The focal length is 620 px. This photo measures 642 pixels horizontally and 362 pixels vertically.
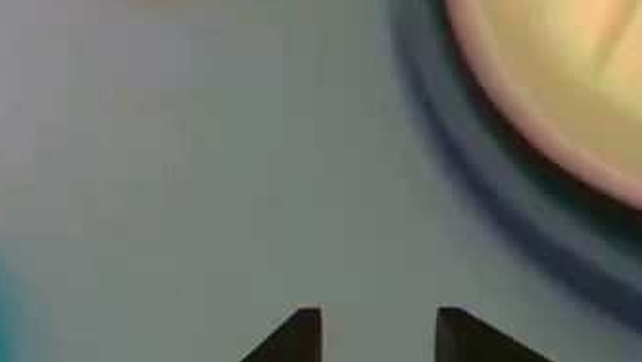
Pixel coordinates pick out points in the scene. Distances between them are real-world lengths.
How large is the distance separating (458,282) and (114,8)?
0.205 meters

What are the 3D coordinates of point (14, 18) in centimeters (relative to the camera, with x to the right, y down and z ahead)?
(-16.0, -8.4, 32.9)

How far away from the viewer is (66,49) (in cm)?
30.7

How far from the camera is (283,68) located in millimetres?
251

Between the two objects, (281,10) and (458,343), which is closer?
(458,343)

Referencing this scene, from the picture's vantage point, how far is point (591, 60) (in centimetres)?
17.2

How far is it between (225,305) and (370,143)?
0.276 feet

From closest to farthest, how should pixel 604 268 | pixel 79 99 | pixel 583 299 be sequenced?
pixel 604 268 → pixel 583 299 → pixel 79 99

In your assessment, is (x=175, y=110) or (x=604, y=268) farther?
(x=175, y=110)

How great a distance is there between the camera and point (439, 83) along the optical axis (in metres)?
0.186

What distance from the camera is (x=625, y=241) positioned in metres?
0.156

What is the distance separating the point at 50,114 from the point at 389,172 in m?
0.177

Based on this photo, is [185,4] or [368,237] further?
[185,4]

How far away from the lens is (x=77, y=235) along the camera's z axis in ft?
0.924

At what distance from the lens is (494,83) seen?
0.573 feet

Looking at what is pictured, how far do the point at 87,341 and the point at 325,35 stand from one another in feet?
0.542

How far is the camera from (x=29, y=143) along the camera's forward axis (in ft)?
1.003

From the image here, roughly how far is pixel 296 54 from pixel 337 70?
0.064 ft

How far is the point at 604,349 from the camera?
183 mm

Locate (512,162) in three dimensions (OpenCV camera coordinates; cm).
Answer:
(5.2, -0.5, 17.0)

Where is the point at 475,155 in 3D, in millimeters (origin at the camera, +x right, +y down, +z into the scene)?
(43, -7, 176)

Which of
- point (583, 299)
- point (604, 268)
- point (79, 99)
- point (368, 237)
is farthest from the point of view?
point (79, 99)
